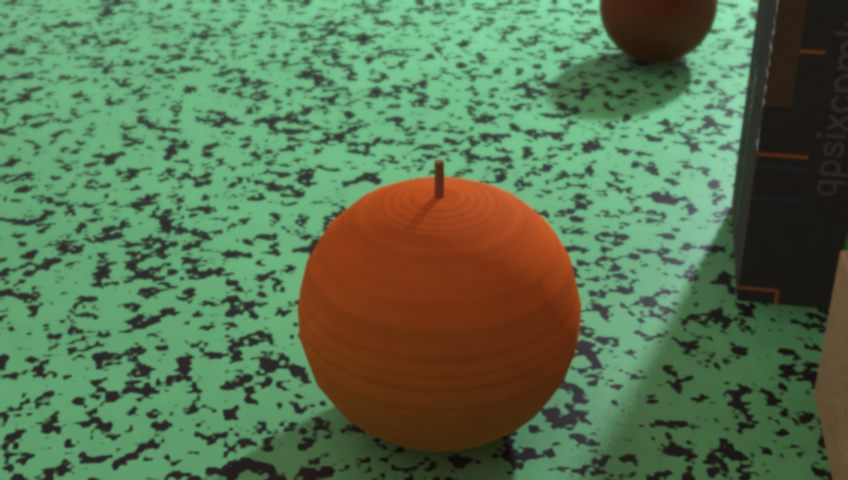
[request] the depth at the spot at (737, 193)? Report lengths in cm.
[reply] 44.2
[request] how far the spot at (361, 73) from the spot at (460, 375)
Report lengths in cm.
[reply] 31.5
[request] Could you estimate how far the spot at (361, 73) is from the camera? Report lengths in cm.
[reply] 59.1
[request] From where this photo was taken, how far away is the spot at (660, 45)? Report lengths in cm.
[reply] 57.5
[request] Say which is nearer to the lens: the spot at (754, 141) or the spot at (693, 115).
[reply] spot at (754, 141)
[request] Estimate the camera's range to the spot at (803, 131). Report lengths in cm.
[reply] 37.4
